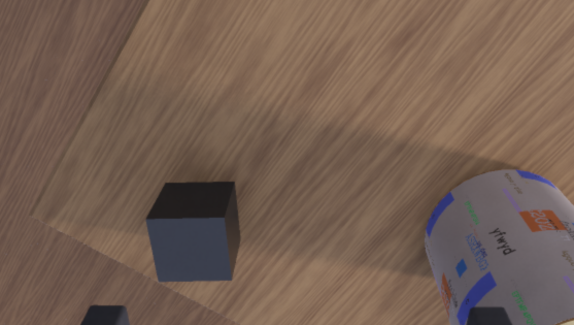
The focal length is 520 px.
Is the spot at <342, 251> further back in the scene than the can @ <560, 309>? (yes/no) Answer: yes
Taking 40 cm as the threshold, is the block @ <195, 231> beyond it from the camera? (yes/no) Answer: no
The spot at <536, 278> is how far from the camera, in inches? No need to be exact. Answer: Maybe 7 in.
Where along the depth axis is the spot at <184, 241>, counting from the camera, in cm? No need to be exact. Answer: About 23 cm.
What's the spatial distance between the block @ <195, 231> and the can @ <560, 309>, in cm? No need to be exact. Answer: Estimated: 15 cm.
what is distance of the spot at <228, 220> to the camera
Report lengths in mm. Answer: Roughly 236 mm.
